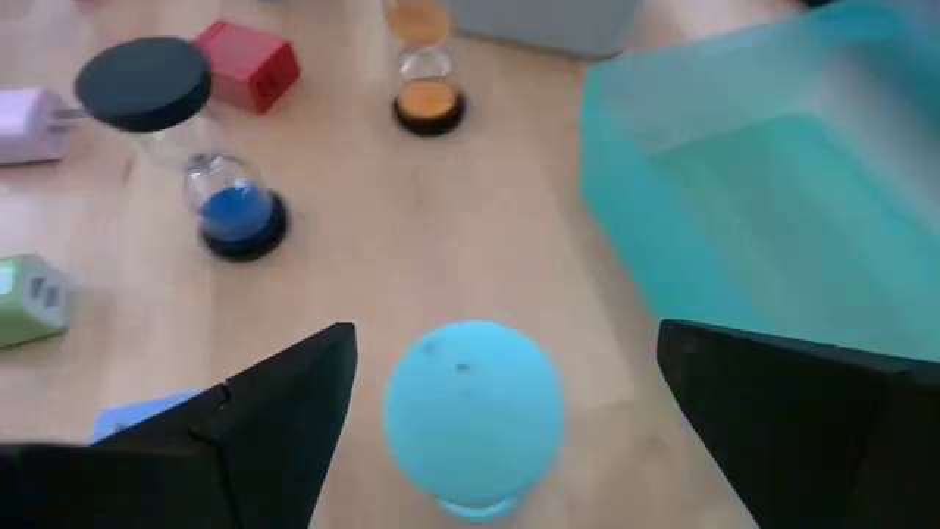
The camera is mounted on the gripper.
How far is the black round-topped cylinder near (144, 81) from the end effector fingertips? (Unit: m) Just the number.
0.165
